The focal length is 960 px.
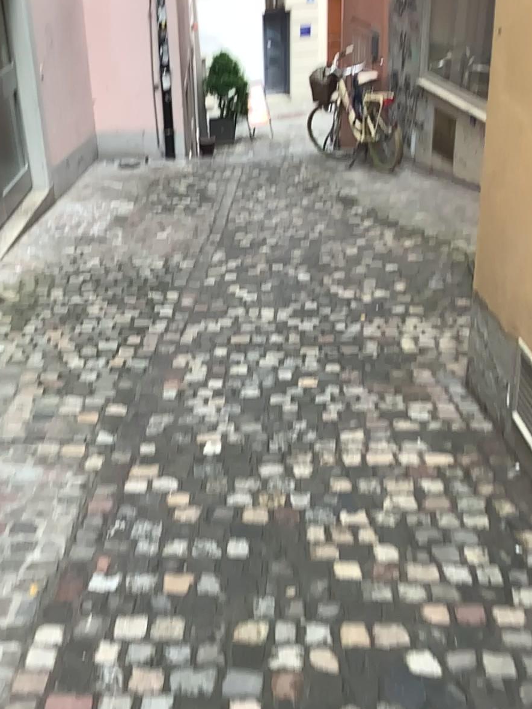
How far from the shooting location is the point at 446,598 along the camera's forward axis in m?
2.66

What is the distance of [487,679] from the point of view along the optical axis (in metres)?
2.35

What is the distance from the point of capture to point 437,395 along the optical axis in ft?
12.9

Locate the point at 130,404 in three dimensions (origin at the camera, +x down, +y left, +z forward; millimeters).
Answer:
(202, 544, 3827)

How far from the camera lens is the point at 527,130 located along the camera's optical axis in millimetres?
3207

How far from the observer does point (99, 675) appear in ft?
7.58

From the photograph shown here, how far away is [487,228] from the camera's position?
376cm

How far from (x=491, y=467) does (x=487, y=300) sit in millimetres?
797

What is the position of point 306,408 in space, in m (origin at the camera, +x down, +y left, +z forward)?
(0.22, -0.16, 3.79)

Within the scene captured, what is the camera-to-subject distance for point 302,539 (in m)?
2.91

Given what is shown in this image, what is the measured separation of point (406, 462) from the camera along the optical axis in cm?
339

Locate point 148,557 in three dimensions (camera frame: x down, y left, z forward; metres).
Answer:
(0.59, 0.34, 2.77)

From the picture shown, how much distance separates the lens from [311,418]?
371 centimetres
